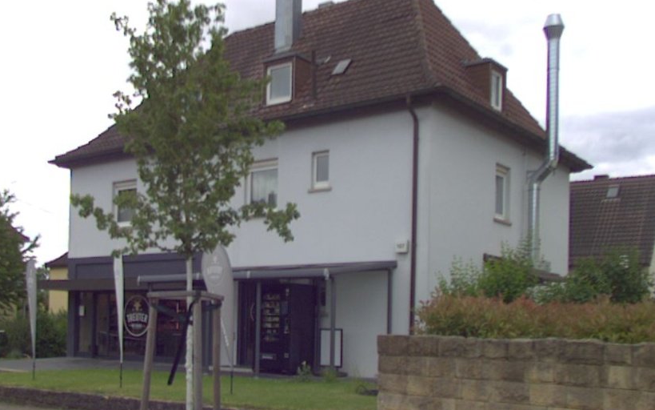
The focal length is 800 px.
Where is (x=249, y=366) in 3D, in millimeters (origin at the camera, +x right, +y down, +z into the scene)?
(-2046, 4129, 20797)

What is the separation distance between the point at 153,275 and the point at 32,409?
1008 cm

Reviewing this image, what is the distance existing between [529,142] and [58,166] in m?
14.4

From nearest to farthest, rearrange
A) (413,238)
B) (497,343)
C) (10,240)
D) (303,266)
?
(497,343)
(413,238)
(303,266)
(10,240)

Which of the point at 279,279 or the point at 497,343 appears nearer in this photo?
the point at 497,343

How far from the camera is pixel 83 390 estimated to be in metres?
13.2

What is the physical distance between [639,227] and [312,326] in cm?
2805

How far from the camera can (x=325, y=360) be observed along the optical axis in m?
18.9

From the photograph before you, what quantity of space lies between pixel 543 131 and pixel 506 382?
1872cm

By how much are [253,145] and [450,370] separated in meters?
3.28

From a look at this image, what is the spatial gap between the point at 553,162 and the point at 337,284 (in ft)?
23.7

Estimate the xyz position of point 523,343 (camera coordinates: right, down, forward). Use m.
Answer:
(2.04, 1.44, 8.75)

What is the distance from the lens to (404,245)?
61.0ft

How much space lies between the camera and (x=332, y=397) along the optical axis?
482 inches

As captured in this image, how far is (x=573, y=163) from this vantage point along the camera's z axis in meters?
25.9

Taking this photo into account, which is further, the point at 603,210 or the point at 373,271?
the point at 603,210

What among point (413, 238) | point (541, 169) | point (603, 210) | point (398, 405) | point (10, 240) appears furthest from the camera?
point (603, 210)

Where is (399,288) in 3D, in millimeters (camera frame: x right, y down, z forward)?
(1613, 1879, 18622)

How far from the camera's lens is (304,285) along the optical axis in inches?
789

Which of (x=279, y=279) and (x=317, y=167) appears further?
(x=317, y=167)

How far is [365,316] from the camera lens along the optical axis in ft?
62.3

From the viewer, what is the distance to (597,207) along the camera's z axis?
45.1 m

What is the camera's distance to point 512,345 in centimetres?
879
